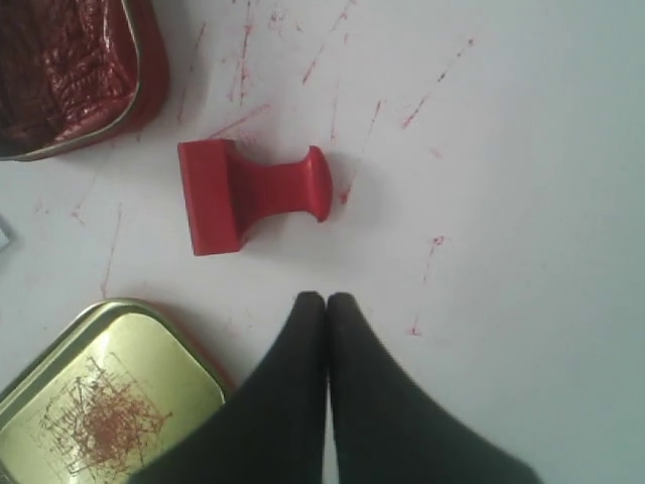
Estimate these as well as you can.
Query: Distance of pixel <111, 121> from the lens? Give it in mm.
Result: Roughly 185 mm.
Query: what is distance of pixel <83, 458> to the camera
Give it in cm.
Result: It's about 22.5 cm away.
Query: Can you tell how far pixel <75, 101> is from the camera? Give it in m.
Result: The depth is 0.193 m.
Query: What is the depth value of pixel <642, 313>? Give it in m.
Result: Somewhere near 0.182 m.
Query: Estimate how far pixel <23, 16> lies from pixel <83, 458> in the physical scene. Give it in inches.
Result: They're about 7.4 in apart.
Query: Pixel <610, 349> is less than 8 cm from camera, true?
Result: No
